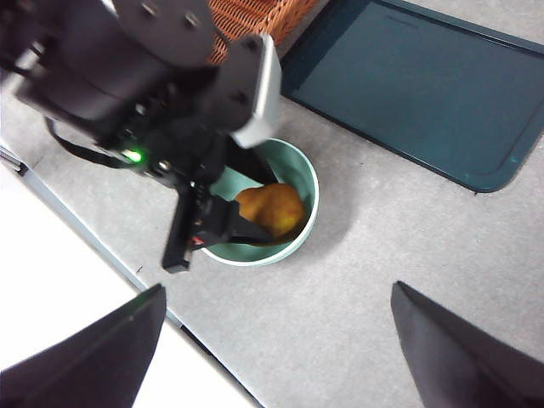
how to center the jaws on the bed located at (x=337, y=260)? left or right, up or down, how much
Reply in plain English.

I can't find the bed in this picture.

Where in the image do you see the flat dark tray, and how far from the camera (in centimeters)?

(x=417, y=85), 38.9 centimetres

